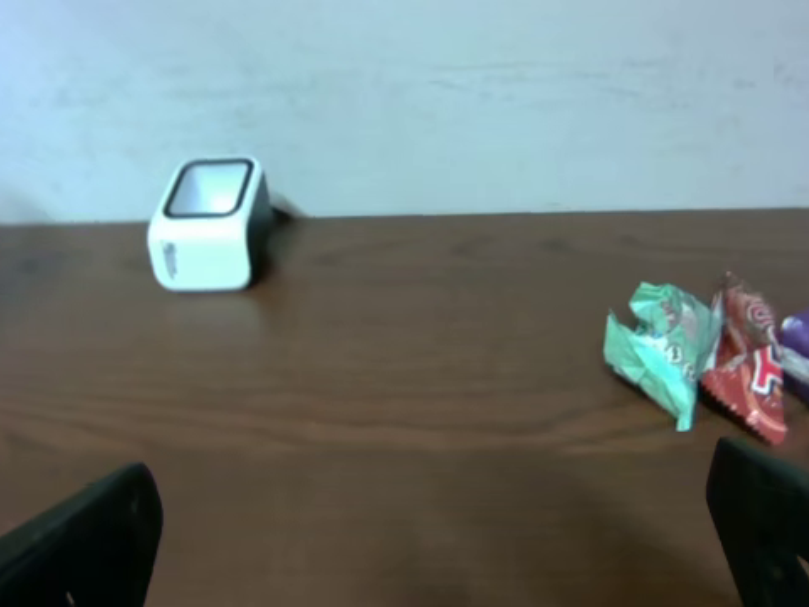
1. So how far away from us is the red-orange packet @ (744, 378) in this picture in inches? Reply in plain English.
Close to 12.1 inches.
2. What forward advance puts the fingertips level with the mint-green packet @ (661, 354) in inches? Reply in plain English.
8.2 inches in the pointing direction.
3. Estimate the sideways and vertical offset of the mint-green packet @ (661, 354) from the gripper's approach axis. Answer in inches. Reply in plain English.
The gripper should go 5.6 inches right and 3.6 inches down.
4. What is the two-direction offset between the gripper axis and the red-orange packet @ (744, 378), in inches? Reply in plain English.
In the gripper frame, pointing the fingers straight at the red-orange packet @ (744, 378) calls for a shift of 7.2 inches right and 3.8 inches down.
